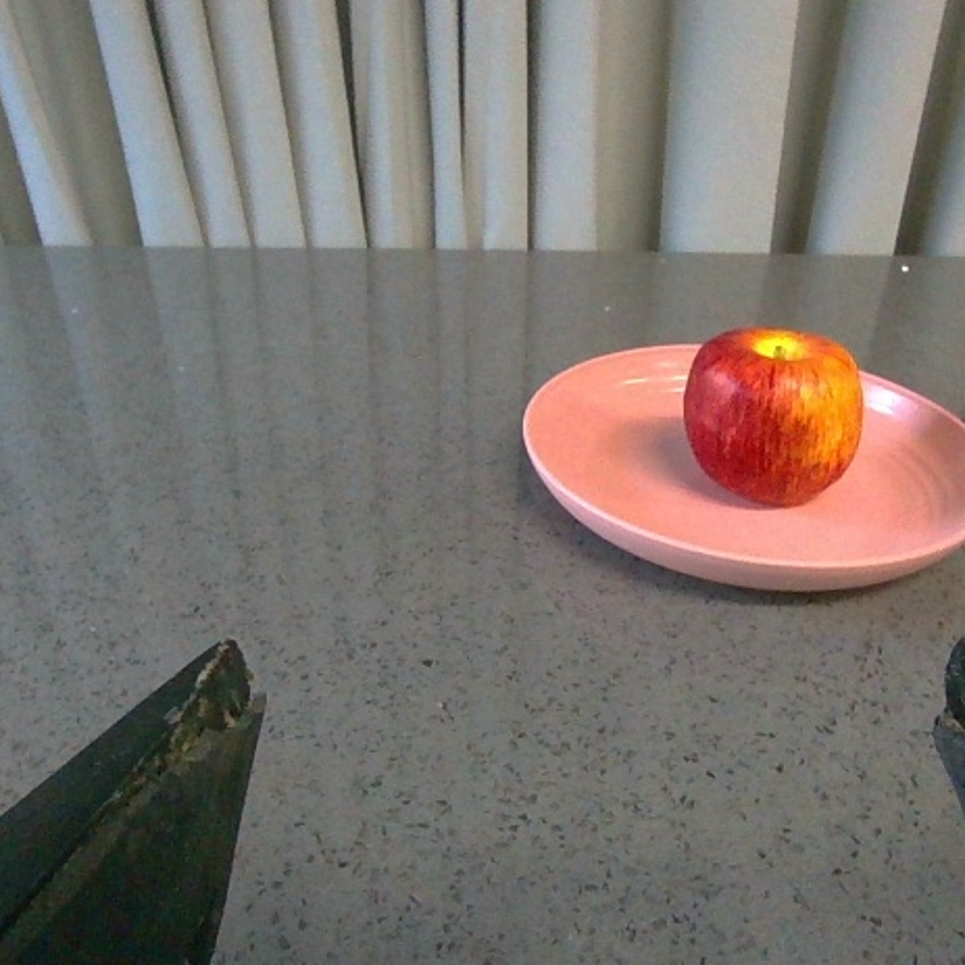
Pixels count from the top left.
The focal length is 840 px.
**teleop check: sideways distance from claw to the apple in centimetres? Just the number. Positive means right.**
9

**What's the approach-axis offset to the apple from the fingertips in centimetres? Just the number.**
20

